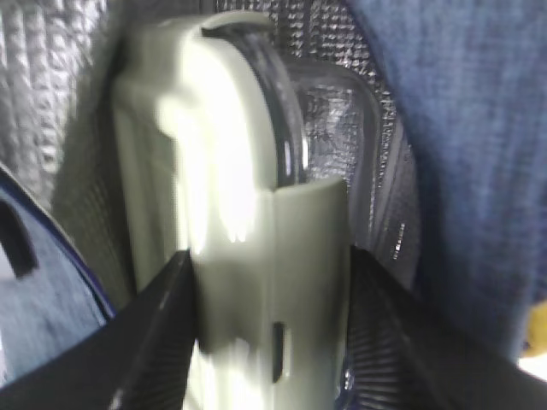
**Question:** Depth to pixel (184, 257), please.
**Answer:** Roughly 10.9 cm.

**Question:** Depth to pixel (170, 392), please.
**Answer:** Roughly 8.1 cm.

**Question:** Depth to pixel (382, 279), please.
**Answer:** Roughly 9.8 cm.

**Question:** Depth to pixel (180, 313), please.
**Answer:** Roughly 9.1 cm.

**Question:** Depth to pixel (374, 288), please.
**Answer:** Roughly 9.2 cm.

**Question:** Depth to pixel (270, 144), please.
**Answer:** Roughly 8.7 cm.

